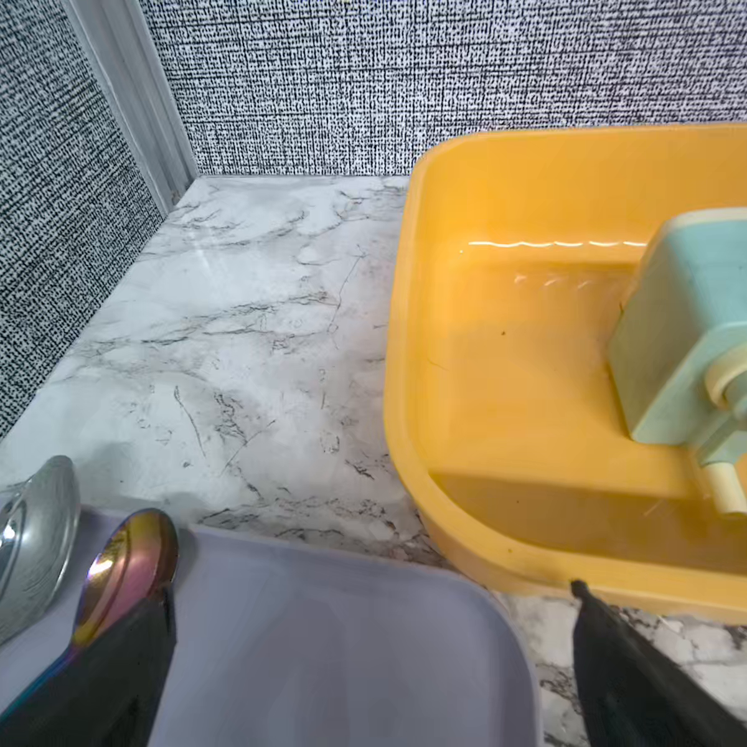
Input: What is the two-direction offset between the gripper axis and the lavender tray at pixel (332, 653)?
Output: You point straight at the lavender tray at pixel (332, 653) after moving 1.1 centimeters left and 6.3 centimeters down.
